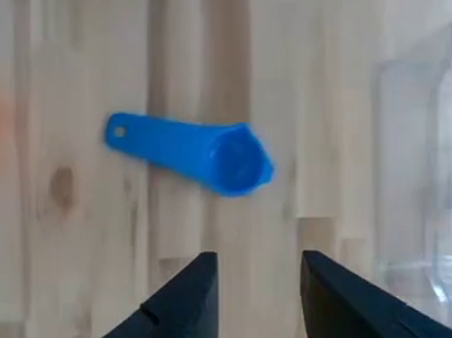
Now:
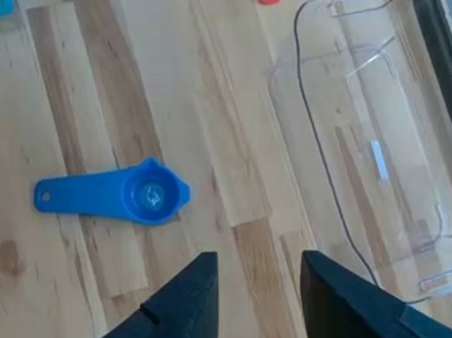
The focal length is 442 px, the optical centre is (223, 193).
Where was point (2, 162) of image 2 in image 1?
[80, 80]
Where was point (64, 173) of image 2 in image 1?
[143, 111]
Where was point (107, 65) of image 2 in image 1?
[218, 7]
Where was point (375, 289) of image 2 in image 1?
on the gripper
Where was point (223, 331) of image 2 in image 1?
[261, 323]
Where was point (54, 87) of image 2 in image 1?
[157, 14]
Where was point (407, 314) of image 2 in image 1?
on the gripper
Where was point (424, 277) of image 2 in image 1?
out of view
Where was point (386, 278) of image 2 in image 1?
[429, 310]
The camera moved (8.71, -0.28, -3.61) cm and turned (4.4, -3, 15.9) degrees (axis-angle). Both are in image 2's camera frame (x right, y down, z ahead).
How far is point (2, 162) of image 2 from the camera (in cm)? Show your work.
Match in image 1: (80, 80)
Lens distortion: small
Corrected for the turn = (80, 80) rotated by (-4.4, 3, -15.9) degrees = (87, 155)
Disparity in x = 87 − 2 = 85 px
Pixels from centre = 87 − 223 = -136 px
Depth = (focal length × move right − pixels from centre × move ahead) ÷ disparity = (442 × 8.71 − (-136) × (-3.61)) ÷ 85 = (3849.82 − 490.96) ÷ 85 = 3358.86 ÷ 85 = 39.5 cm
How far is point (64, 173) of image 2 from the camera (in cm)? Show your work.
Match in image 1: (143, 111)
Lens distortion: small
Corrected for the turn = (143, 111) rotated by (-4.4, 3, -15.9) degrees = (153, 167)
Disparity in x = 153 − 64 = 89 px
Pixels from centre = 153 − 223 = -70 px
Depth = (focal length × move right − pixels from centre × move ahead) ÷ disparity = (442 × 8.71 − (-70) × (-3.61)) ÷ 89 = (3849.82 − 252.7) ÷ 89 = 3597.12 ÷ 89 = 40.4 cm
